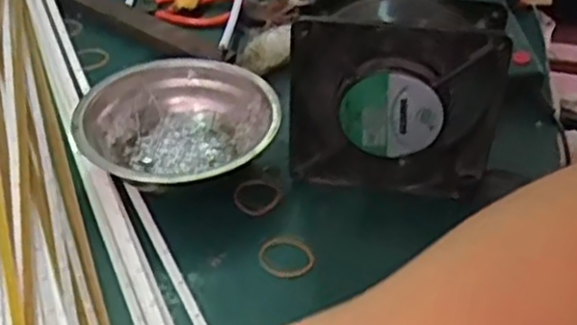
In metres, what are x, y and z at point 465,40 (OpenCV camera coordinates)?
(0.094, -0.065, 0.402)

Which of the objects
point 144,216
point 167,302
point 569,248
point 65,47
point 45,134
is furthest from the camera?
point 65,47

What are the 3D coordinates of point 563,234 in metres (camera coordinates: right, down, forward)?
(0.113, 0.030, 0.312)

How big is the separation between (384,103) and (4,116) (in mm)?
272

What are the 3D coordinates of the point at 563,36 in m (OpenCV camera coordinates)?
(0.456, -0.209, 1.250)

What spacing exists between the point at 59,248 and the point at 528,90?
0.339 m

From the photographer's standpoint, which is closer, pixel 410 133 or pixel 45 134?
pixel 410 133

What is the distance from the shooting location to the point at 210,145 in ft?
1.673

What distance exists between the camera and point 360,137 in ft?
1.489

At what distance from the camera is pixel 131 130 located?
0.511 m

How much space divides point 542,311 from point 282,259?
171 millimetres

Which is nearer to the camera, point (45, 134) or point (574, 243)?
point (574, 243)

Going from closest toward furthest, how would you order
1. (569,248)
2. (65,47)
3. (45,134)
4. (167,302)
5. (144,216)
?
1. (569,248)
2. (167,302)
3. (144,216)
4. (45,134)
5. (65,47)

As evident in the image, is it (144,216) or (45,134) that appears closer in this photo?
(144,216)

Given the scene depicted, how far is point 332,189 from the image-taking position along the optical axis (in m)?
0.476

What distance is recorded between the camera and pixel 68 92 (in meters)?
0.547

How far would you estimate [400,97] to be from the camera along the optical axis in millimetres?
431

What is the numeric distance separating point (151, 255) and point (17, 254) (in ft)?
0.245

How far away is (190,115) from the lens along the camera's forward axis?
0.523 meters

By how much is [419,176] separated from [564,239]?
0.561ft

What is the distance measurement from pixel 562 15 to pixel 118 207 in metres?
0.952

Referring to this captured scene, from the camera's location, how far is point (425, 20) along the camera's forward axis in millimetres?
407

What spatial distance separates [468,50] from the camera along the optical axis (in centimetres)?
40.6
